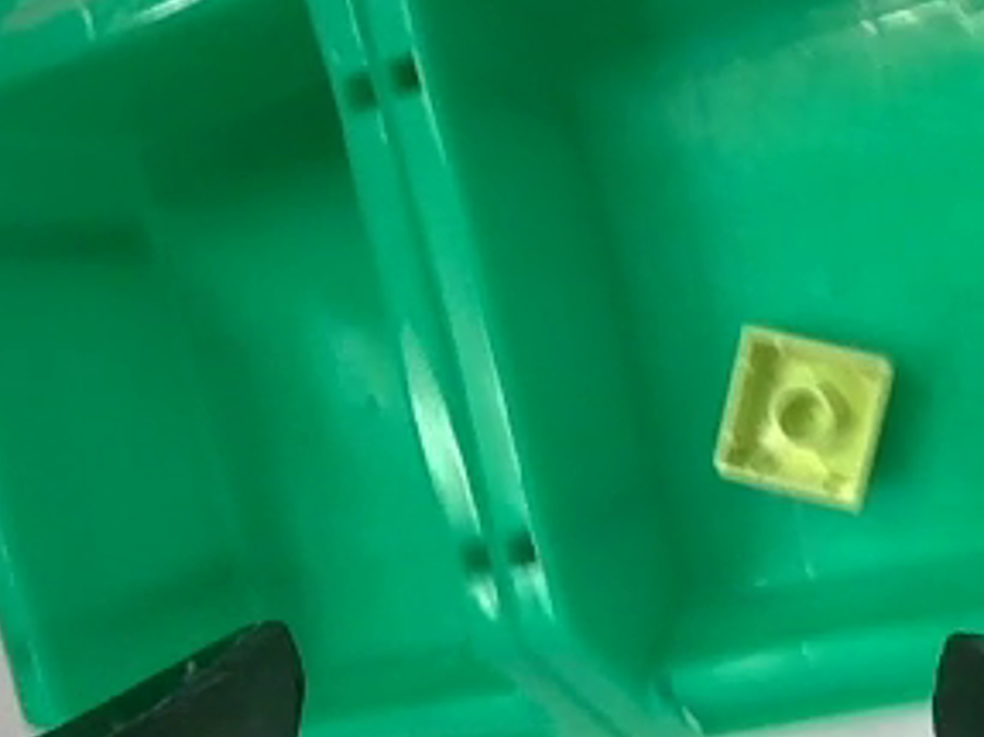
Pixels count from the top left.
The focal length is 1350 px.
Toward the bright green plastic compartment tray seen at 382,59: must the square yellow-green brick seen at 804,419 shift left or right in the frame?
A: right
B: left
B
On screen, must the bright green plastic compartment tray seen at 382,59 move down or up to reach the square yellow-green brick seen at 804,419?
A: down
B: up
A
With the gripper camera view in mind, would the square yellow-green brick seen at 804,419 be narrower than 2 cm?
A: Yes
B: No
B
